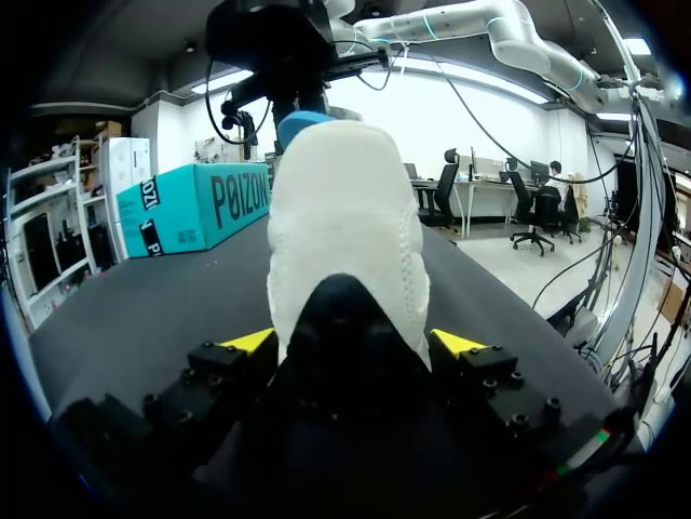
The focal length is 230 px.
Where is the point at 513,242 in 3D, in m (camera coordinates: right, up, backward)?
(2.128, 0.155, -2.417)

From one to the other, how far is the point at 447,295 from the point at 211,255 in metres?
0.34

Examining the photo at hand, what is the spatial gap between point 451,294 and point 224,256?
315mm

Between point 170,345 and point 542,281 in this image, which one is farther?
point 542,281

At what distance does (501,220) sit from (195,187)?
13.323ft

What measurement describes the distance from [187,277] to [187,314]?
0.11 meters

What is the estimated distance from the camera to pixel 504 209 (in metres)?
3.11

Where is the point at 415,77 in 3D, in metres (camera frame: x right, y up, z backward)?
(0.935, 2.550, -2.448)

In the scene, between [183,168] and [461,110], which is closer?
[183,168]

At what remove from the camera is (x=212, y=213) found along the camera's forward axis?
0.36m

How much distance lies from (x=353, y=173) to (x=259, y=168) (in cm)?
64.1

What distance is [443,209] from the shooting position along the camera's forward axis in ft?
7.25

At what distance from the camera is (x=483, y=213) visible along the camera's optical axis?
3.14m

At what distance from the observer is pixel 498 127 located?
103.32 inches

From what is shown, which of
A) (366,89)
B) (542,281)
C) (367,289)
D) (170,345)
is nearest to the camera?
(367,289)

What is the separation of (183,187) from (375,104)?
10.215 feet

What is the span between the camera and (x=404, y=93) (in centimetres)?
256.8

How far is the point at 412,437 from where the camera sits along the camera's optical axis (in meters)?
0.07

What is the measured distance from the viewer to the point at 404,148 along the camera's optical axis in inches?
113.95

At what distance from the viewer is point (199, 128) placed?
104.31 inches

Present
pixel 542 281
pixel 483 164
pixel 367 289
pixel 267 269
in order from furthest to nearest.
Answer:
pixel 483 164, pixel 542 281, pixel 267 269, pixel 367 289

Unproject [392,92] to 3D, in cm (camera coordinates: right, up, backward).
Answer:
(59.2, 226.9, -256.6)

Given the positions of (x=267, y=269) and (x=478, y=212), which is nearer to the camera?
(x=267, y=269)
